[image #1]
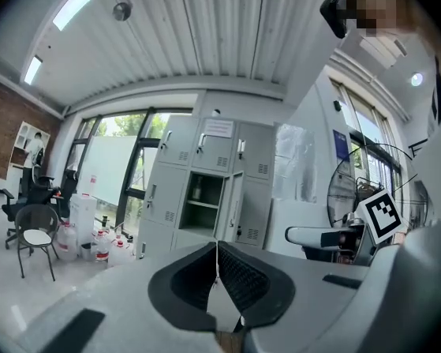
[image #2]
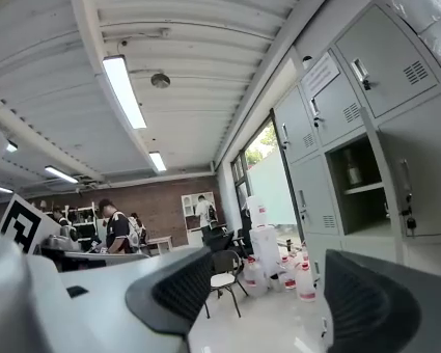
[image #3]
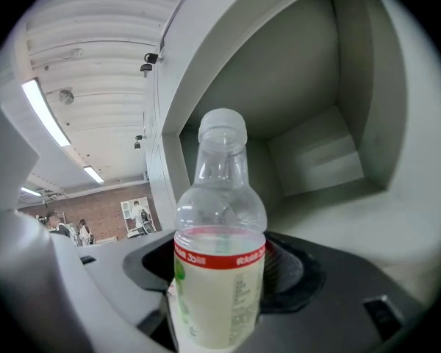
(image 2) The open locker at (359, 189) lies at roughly 0.50 m from the camera.
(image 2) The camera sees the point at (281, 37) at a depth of 1.21 m.
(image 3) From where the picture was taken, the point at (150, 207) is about 3.71 m away.
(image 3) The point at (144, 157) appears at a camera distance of 2.93 m.
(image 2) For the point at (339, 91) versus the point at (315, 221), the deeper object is the point at (315, 221).
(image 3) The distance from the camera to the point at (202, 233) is 0.06 m.
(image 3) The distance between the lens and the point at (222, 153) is 0.09 m.
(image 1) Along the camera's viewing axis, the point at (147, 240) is 0.71 m out.
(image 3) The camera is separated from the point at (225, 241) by 0.06 m.
